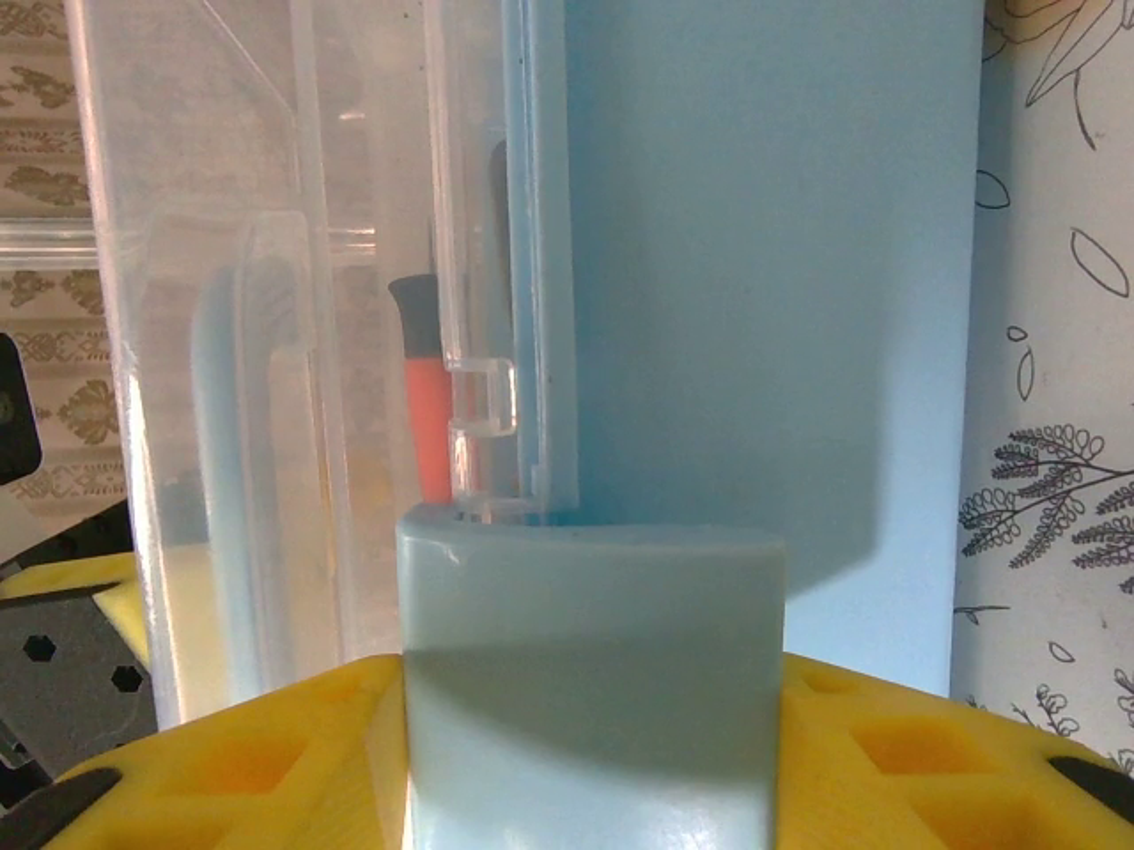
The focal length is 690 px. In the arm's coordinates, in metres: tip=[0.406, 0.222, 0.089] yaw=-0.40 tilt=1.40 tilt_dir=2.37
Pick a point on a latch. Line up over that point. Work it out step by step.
Latch: at (594, 673)
Where the gripper would land: (909, 653)
Gap right in the picture ≈ 0.016 m (measured in the arm's xy plane; from this camera angle, the point appears left of the landing spot)
Gap up in the picture ≈ 0.009 m (measured in the arm's xy plane; from this camera angle, the point appears below the landing spot)
Picture right, in the arm's axes = (cos(yaw), sin(yaw)) = (cos(-0.40), sin(-0.40)) = (0.921, -0.389)
Picture up, in the arm's axes = (-sin(yaw), cos(yaw)) = (0.389, 0.921)
Move = gap right × picture right + gap up × picture up = 0.016 × (0.921, -0.389) + 0.009 × (0.389, 0.921) = (0.018, 0.002) m
Goal = tip + move = (0.406, 0.222) + (0.018, 0.002) = (0.424, 0.224) m
Length of the move = √(0.018² + 0.002²) = 0.018 m
Lined up to begin with (within 0.02 m)? 0.018 < 0.02, so yes
